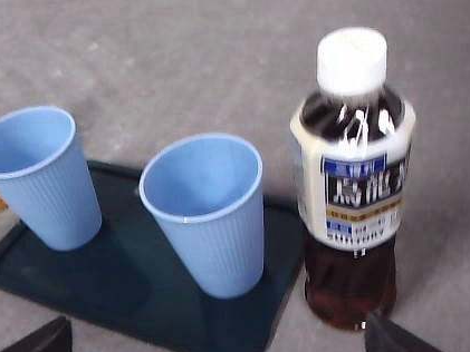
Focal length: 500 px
- When the bottle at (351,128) is the comparison point, does the dark tray at (125,282) sit closer to the camera or farther from it? Format: JSON
- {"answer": "farther"}
- left or right: which way should the bottle move to be centred horizontally in the shot? Format: JSON
- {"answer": "left"}
- To reach the bottle, which way would the dark tray at (125,282) need to slide across the image, right or left? Format: JSON
- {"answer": "right"}
- Tell me whether the dark tray at (125,282) needs to go down or up in the image to reach the bottle. Format: JSON
- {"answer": "up"}
- Is the bottle more than 4 inches wide from edge to edge? Format: JSON
- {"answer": false}
